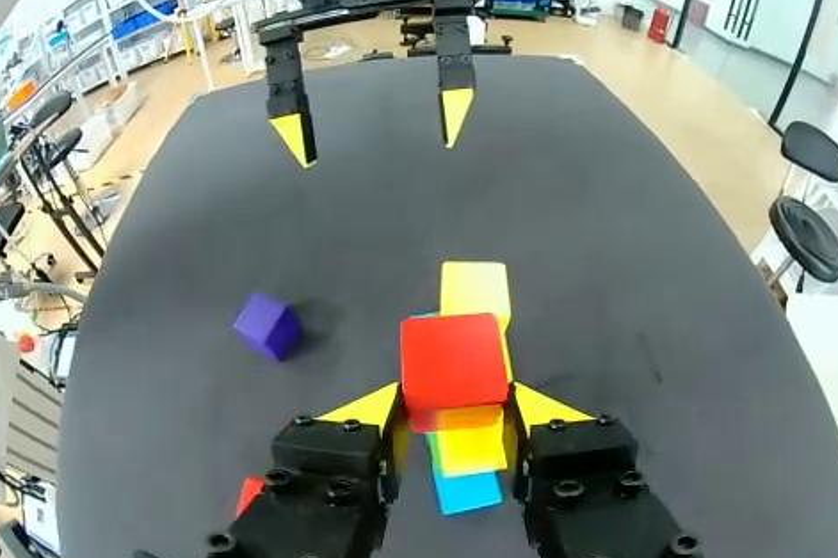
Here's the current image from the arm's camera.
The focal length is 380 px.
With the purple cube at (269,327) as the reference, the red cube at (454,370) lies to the right in the picture.
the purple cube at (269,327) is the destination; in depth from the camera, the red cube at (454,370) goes farther
